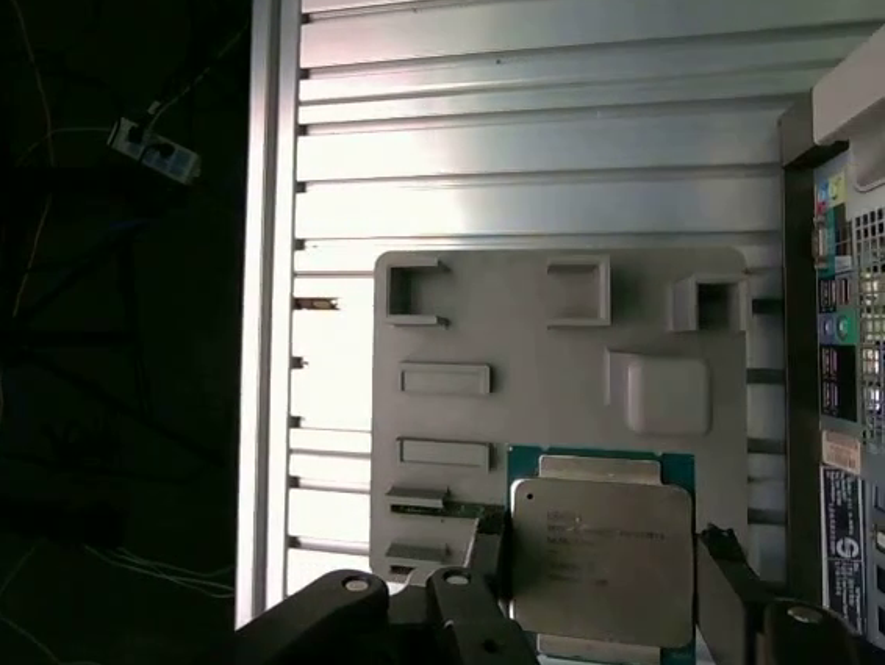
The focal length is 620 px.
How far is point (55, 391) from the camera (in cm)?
138.0
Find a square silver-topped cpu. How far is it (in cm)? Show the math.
Position in the image: (601, 549)
Edges: (512, 559), (692, 565)
Size in the image = sqrt((692 - 512)^2 + (565 - 559)^2) = 180 px
Actual size ≈ 4.2 cm
Distance = focal length * actual size / size in the image = 620 * 4.2 / 180 = 14.5 cm
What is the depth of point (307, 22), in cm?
41.3
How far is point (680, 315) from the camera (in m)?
0.325
